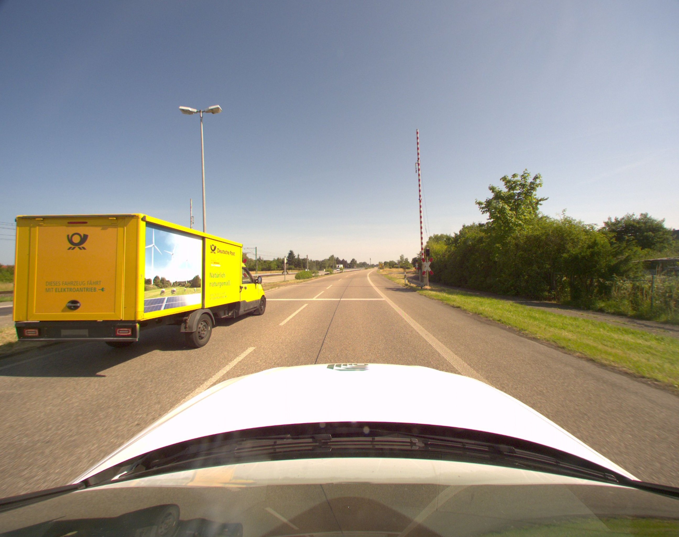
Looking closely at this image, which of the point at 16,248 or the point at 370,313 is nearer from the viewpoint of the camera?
the point at 16,248

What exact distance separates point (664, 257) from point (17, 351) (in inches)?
1364

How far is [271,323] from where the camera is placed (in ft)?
23.2

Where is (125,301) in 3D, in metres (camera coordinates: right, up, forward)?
(-2.88, -0.45, 3.36)

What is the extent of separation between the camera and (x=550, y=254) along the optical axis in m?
13.9

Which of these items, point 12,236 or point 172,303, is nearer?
point 12,236

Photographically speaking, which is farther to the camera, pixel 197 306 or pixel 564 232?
pixel 564 232

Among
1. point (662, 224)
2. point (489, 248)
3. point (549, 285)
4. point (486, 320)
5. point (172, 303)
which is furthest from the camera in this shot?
point (662, 224)

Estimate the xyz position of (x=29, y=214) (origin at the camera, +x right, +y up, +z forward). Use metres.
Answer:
(-3.10, 0.51, 2.51)

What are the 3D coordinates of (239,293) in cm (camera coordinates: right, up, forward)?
(-280, -70, 676)

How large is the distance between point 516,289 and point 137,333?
17.9 metres

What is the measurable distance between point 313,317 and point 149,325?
451 centimetres

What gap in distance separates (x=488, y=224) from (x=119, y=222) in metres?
21.6

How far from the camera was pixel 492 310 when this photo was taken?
31.0ft

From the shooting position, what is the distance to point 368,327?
6587mm

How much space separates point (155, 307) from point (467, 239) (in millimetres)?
22083

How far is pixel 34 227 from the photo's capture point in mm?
2516

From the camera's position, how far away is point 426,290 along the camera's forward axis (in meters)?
15.7

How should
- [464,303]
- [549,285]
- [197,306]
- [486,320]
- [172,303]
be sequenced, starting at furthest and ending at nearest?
[549,285]
[464,303]
[486,320]
[197,306]
[172,303]

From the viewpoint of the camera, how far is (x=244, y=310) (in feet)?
23.2

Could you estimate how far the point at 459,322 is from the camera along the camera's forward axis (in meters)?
6.98

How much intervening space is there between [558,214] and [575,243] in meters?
1.77

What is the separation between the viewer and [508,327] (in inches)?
248
